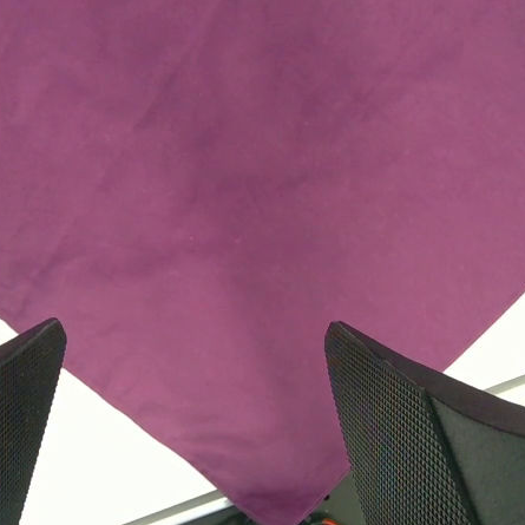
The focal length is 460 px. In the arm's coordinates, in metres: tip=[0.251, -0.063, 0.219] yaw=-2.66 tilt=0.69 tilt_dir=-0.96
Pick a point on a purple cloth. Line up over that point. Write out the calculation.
Purple cloth: at (202, 171)
Where the gripper would land: (225, 244)
Gap right in the picture: about -0.018 m
Gap up in the picture: about 0.054 m
Picture right, in the arm's axes = (cos(yaw), sin(yaw)) = (cos(-2.66), sin(-2.66)) = (-0.886, -0.463)
Picture up, in the arm's axes = (-sin(yaw), cos(yaw)) = (0.463, -0.886)
Move = gap right * picture right + gap up * picture up = -0.018 * (-0.886, -0.463) + 0.054 * (0.463, -0.886) = (0.041, -0.040) m
Target = tip + move = (0.251, -0.063) + (0.041, -0.040) = (0.292, -0.103) m
Distance to move = sqrt(0.041^2 + (-0.040)^2) = 0.057 m
Lined up before moving (within 0.02 m)? 0.057 >= 0.02, so no
